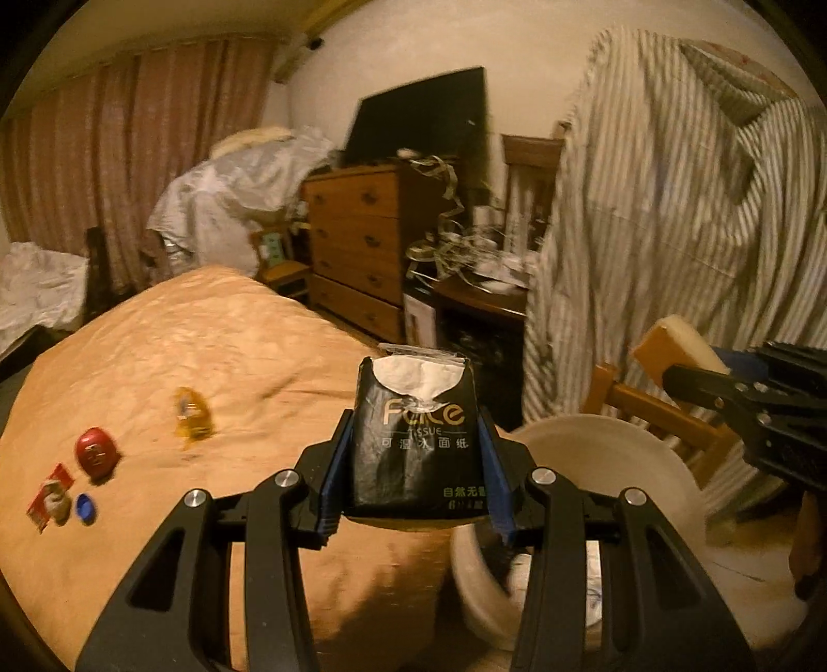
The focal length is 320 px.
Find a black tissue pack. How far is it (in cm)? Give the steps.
Position in the image: (414, 428)
Endpoints: (354, 429), (478, 440)
Size in the image = sqrt((478 - 354)^2 + (440 - 429)^2) = 124 px
Real size ≈ 4.3 cm
Depth = focal length * real size / size in the image = 320 * 4.3 / 124 = 11.1 cm
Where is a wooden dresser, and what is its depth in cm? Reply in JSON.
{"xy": [357, 249], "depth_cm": 141.0}
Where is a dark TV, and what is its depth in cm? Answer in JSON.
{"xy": [419, 119], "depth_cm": 124.0}
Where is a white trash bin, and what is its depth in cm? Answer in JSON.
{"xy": [609, 456], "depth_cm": 32.2}
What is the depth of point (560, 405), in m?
0.788
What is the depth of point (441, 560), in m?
0.235
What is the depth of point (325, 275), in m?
1.722
